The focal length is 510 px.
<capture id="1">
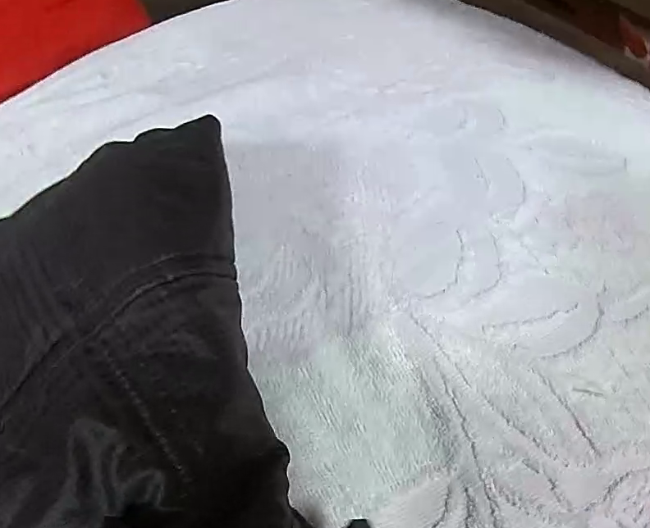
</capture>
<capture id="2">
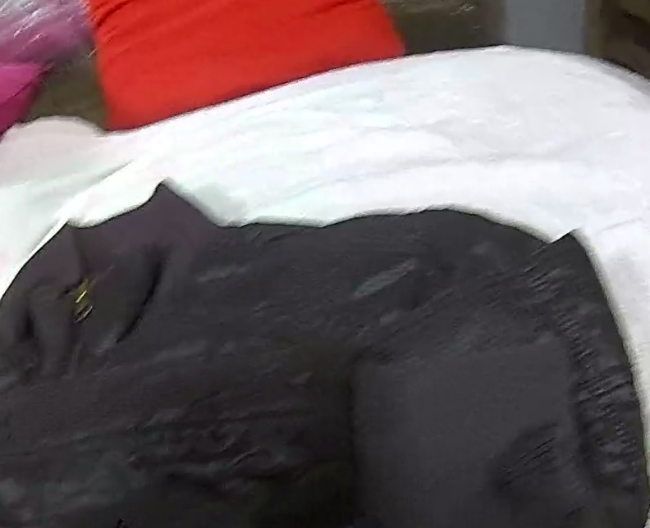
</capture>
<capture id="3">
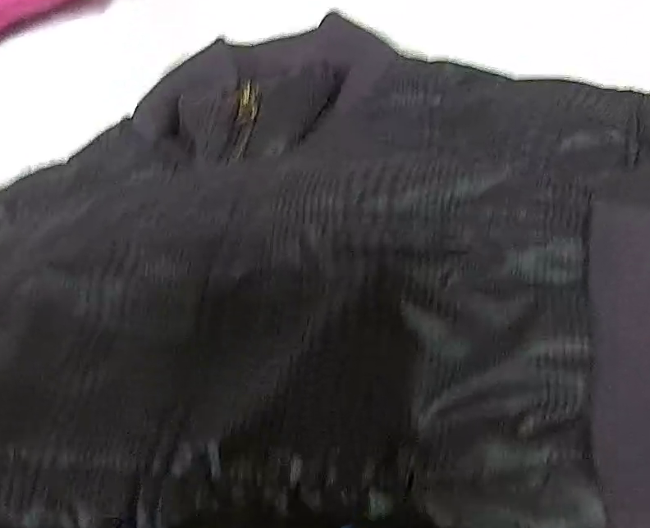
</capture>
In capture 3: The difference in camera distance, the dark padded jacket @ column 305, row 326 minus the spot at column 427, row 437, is 0.024m.
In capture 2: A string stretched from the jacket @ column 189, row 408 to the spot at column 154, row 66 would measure 0.545m.
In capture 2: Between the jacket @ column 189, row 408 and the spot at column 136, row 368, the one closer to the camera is the jacket @ column 189, row 408.
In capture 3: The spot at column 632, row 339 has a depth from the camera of 0.129m.
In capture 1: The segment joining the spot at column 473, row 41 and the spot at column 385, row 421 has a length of 0.296m.
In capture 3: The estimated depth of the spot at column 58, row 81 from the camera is 0.426m.
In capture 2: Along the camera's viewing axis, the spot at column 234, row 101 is 0.576m out.
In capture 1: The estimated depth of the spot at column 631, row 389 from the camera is 0.146m.
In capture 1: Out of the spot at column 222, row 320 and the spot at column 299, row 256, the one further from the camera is the spot at column 299, row 256.
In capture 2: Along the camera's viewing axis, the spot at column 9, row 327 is 0.281m out.
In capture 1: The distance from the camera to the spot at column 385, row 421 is 0.160m.
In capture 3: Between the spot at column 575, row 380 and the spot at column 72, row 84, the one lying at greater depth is the spot at column 72, row 84.
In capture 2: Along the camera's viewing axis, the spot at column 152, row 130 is 0.519m out.
